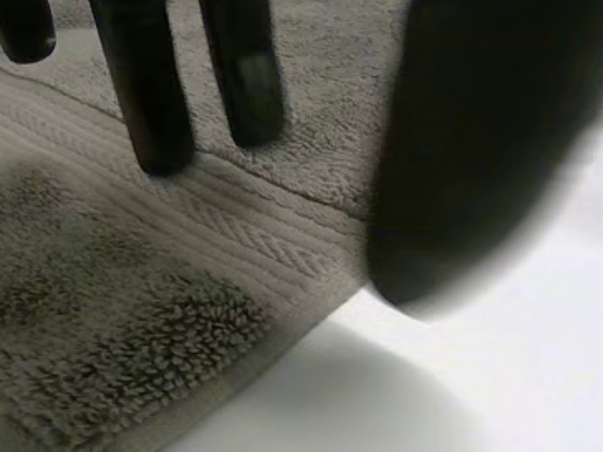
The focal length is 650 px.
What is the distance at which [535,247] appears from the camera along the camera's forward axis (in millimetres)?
152

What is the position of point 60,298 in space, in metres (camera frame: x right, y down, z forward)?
(-0.055, 0.017, 0.143)

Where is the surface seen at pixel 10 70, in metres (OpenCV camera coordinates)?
(-0.115, -0.062, 0.248)

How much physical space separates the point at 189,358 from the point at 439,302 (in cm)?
5.4

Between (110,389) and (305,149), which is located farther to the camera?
(305,149)

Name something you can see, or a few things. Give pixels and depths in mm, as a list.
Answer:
- towel [72,293]: 144 mm

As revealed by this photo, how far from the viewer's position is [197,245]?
0.510 ft

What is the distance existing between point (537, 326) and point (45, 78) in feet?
0.629

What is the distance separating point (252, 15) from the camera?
4.84 inches

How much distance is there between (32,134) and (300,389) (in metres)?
0.134

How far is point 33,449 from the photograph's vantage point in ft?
0.368

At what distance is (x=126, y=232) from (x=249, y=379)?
0.188ft

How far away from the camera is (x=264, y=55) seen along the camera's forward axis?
0.128 metres

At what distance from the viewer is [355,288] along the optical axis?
0.143 meters

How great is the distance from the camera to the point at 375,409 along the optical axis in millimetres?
120

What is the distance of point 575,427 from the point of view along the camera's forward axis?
0.380 feet

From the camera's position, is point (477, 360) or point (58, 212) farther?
point (58, 212)

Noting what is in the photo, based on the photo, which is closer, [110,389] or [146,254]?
[110,389]
